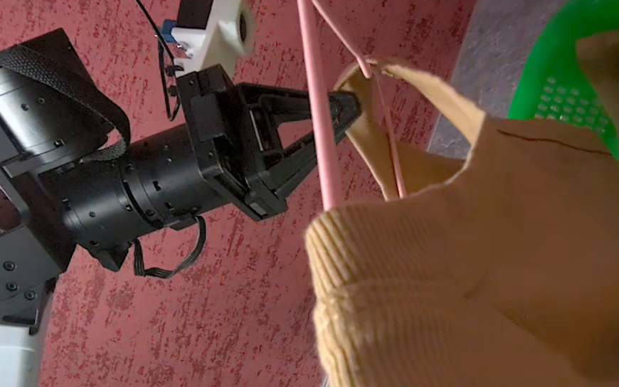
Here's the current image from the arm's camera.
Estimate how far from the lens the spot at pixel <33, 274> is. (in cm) 32 centimetres
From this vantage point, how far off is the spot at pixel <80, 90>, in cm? 32 centimetres
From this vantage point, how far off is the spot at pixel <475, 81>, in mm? 645 millimetres
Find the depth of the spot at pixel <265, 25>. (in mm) 706 millimetres
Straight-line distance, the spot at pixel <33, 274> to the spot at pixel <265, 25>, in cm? 47 centimetres
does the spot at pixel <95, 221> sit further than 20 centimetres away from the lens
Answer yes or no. yes
